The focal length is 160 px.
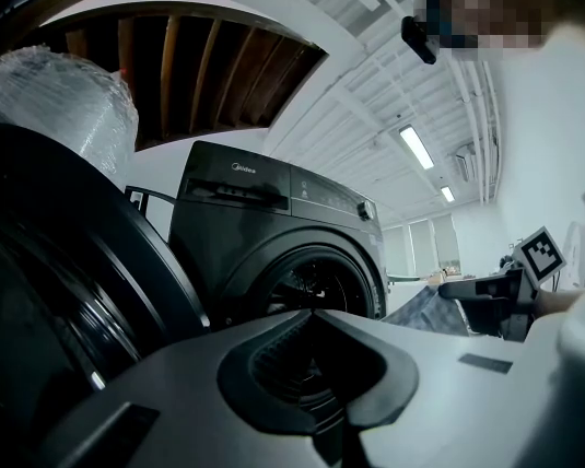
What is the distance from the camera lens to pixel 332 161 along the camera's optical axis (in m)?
2.887

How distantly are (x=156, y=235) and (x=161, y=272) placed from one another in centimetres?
4.2

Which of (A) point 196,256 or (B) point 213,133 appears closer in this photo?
(A) point 196,256

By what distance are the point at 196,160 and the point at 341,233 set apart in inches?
13.71

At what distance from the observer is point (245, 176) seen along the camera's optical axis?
0.984 feet

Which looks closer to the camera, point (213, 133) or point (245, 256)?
point (245, 256)

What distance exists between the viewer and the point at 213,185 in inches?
10.62

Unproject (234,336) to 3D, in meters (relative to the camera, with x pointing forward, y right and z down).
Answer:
(0.078, -0.031, 0.054)

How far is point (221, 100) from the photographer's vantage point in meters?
1.236

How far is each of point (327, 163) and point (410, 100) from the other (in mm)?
1771

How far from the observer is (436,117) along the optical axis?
60.37 inches

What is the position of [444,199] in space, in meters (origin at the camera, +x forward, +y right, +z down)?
(3.656, 4.427, -1.019)

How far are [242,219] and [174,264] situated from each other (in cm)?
13.6

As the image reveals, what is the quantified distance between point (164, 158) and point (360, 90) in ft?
7.422

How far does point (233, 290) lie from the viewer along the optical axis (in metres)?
0.251

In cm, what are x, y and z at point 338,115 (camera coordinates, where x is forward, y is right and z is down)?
(189.3, 59.1, -161.3)

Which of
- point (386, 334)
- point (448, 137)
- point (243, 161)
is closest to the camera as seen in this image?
point (386, 334)

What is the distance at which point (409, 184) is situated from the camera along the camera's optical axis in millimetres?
3322

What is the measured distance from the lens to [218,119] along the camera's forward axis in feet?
5.310

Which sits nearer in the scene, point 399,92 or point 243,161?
point 243,161

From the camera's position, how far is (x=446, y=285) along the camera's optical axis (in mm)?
185

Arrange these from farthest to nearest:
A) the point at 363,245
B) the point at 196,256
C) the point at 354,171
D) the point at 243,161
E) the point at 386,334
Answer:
the point at 354,171 → the point at 363,245 → the point at 243,161 → the point at 196,256 → the point at 386,334

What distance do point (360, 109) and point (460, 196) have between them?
15.233ft
